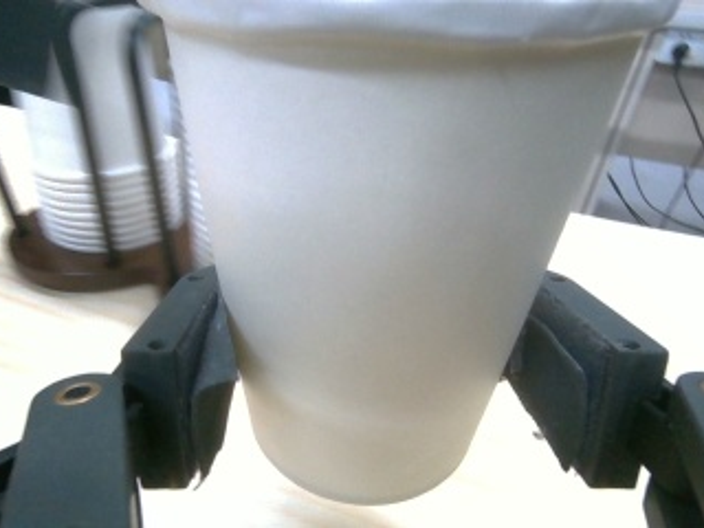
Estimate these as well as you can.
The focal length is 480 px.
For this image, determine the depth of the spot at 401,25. 39 millimetres.
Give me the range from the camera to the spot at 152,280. 242 millimetres.
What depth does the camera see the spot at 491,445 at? 180 millimetres.
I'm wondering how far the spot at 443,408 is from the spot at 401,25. 57 millimetres.
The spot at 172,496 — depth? 153 millimetres.
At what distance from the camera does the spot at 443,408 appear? 76 millimetres.
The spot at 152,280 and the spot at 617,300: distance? 247 millimetres.
